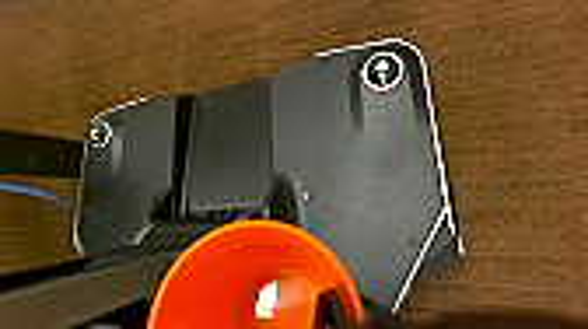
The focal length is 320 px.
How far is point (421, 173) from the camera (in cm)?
39.6
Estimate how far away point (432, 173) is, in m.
0.392
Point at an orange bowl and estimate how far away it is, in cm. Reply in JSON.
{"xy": [250, 274], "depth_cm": 16.9}
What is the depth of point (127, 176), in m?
0.590
